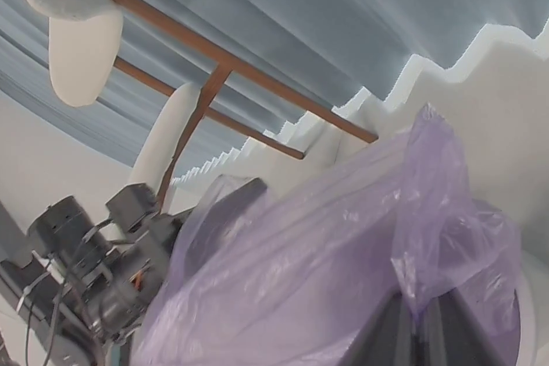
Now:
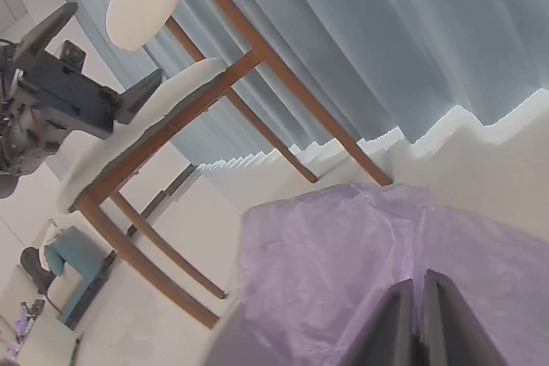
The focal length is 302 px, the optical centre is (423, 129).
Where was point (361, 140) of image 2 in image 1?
[334, 107]
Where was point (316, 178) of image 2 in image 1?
[302, 154]
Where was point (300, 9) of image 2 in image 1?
[242, 7]
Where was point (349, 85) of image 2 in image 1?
[309, 62]
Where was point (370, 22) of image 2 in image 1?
[318, 3]
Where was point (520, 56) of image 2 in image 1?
[462, 1]
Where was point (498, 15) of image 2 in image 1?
out of view
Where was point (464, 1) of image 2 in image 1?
out of view
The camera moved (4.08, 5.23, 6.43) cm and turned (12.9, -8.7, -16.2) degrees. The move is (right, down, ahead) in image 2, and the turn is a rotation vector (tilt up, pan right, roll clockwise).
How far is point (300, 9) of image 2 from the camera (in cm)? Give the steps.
Match in image 1: (242, 7)
Lens distortion: too large to triangulate
Depth ~ 62.9 cm
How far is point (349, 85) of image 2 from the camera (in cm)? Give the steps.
Match in image 1: (309, 62)
Lens distortion: too large to triangulate
Depth ~ 73.9 cm
